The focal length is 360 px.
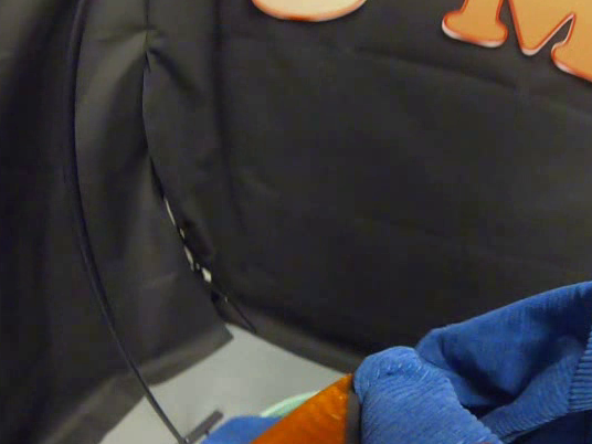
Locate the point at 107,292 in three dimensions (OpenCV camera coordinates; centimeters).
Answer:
(-46.0, 18.6, 74.8)

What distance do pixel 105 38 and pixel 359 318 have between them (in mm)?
990

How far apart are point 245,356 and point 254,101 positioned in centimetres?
73.4

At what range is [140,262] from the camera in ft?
2.668

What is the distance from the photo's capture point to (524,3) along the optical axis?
0.417 m

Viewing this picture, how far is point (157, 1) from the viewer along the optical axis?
679 millimetres

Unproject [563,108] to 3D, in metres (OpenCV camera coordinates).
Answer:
(0.472, -0.238, 0.471)

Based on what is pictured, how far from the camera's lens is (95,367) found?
0.718 m

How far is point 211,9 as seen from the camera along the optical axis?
67.8cm

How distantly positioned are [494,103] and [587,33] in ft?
0.856

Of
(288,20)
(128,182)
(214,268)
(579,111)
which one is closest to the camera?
(579,111)

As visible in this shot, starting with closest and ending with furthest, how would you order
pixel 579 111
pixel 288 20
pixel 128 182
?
pixel 579 111
pixel 288 20
pixel 128 182

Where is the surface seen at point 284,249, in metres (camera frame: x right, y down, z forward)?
(-0.029, 0.072, 0.830)

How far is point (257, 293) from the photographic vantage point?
92.8 centimetres

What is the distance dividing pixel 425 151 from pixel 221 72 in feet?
1.651

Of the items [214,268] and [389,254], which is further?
[214,268]

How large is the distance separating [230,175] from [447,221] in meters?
0.505

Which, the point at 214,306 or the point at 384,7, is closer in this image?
the point at 384,7

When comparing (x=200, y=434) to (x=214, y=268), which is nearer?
(x=200, y=434)

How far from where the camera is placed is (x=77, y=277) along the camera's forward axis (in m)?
0.703

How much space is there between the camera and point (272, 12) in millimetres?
627

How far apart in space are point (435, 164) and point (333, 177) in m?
0.210

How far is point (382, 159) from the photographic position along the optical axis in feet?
2.155
